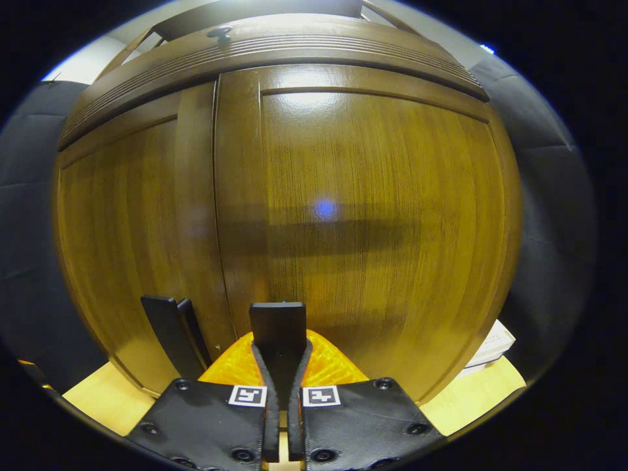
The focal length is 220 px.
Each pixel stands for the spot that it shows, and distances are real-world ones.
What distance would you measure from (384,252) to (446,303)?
0.355ft

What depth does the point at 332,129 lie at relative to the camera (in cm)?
13.9

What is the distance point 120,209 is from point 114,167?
48 mm

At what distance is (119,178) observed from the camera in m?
0.123

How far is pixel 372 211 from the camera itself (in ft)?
0.500

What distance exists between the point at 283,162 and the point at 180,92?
0.417 ft

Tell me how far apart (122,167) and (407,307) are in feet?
0.992

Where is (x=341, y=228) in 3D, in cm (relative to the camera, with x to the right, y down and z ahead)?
(2.0, -0.6, 15.2)

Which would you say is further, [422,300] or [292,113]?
[422,300]

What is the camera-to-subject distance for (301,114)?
0.134m

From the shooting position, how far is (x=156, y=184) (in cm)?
13.1

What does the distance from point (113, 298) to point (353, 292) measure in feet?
0.826

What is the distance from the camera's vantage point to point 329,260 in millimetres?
155

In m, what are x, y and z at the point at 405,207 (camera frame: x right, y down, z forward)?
(0.073, -0.025, 0.155)

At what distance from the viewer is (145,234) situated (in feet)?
0.449

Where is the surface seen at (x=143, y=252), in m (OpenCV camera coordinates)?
(-0.147, 0.017, 0.139)

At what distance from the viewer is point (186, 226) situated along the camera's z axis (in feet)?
0.441

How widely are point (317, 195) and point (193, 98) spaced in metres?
0.139

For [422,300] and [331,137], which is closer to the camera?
[331,137]

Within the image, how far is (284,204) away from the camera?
0.144 metres
